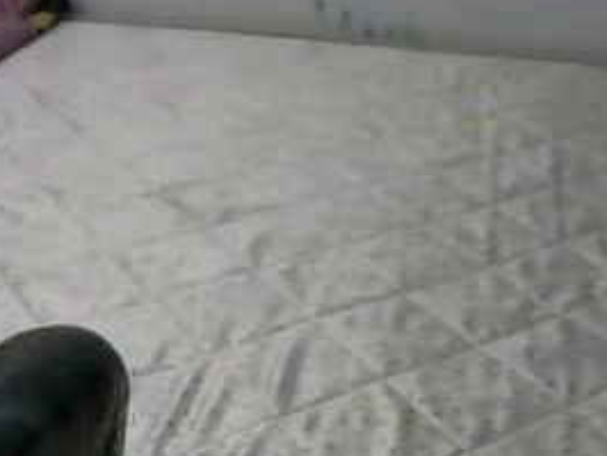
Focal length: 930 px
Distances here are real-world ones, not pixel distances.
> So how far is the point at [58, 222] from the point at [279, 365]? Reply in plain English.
31.6 cm or so.
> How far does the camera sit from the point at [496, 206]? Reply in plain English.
It's 93.1 cm away.
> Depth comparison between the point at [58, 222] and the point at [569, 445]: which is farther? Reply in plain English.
The point at [58, 222] is the more distant one.
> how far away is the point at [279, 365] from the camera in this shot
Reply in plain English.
Around 70.0 cm.
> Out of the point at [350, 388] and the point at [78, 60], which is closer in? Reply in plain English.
The point at [350, 388], by the look of it.
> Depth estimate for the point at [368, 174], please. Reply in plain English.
Close to 99.5 cm.
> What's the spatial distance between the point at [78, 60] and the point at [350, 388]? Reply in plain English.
That's roughly 78.6 cm.
